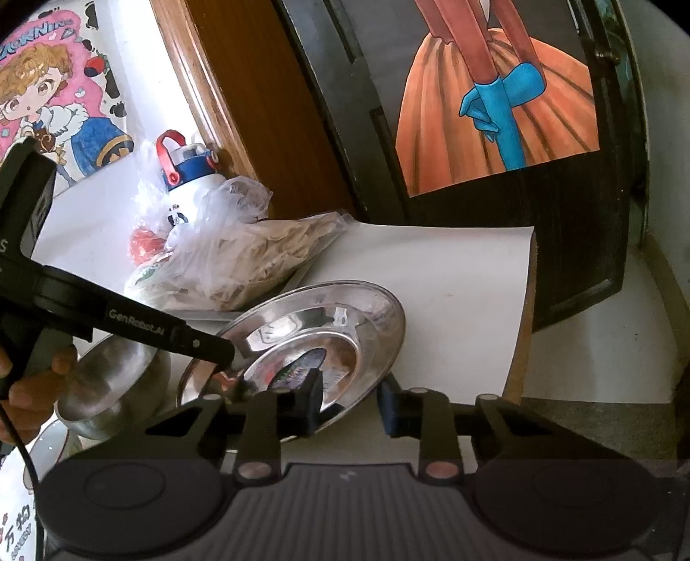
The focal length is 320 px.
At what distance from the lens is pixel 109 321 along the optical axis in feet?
0.384

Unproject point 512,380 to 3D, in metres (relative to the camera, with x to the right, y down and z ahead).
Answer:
(0.088, 0.044, 0.153)

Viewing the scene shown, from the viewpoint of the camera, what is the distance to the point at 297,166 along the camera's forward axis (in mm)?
527

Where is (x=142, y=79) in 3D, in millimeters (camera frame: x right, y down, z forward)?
(-363, -387, 372)

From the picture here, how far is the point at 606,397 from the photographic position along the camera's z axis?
63.2cm

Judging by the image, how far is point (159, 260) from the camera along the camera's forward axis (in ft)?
1.173

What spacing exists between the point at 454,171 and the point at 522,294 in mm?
546

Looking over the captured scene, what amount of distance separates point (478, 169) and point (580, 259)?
47.4 centimetres

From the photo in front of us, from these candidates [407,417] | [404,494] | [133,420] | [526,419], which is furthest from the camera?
[133,420]

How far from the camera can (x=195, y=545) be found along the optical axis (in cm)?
3.3

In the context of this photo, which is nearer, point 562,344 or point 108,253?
point 108,253

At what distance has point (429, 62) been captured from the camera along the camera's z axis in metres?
0.509

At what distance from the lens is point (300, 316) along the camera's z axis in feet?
0.698

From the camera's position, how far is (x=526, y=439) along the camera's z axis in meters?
0.061

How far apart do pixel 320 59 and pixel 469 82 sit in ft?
1.038

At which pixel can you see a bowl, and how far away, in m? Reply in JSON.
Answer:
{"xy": [112, 389], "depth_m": 0.222}

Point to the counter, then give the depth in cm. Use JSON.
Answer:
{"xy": [453, 276], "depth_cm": 23.8}

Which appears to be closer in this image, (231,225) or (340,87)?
(231,225)

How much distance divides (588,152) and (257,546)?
984mm
